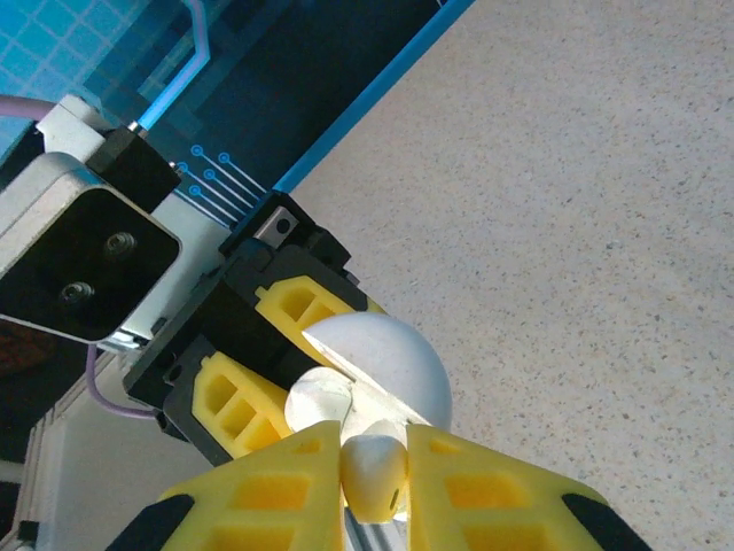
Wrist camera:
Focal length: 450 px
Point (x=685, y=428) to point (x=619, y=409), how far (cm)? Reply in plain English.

It's about 3.8 cm.

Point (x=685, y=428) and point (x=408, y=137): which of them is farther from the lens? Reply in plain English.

Point (x=408, y=137) is the farther one.

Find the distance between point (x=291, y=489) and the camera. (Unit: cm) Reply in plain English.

Somewhere near 7.1 cm.

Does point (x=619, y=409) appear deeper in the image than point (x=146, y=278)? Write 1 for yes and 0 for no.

1

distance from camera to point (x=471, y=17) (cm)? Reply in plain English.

That's 65.6 cm.

